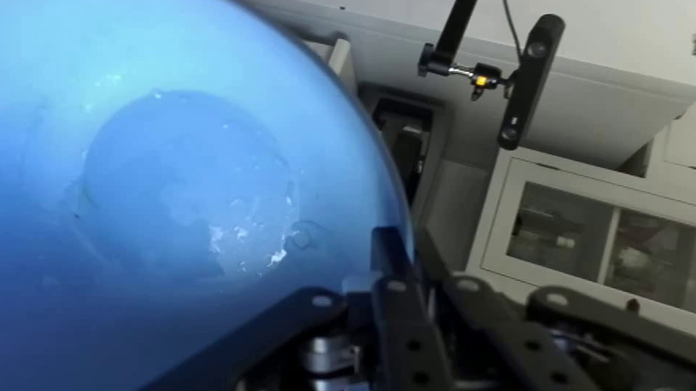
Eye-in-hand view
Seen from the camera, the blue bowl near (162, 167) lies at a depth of 20.7 cm.
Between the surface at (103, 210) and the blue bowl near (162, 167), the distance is 3.1 cm.
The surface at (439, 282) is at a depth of 13.3 cm.
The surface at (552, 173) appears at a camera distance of 222.9 cm.
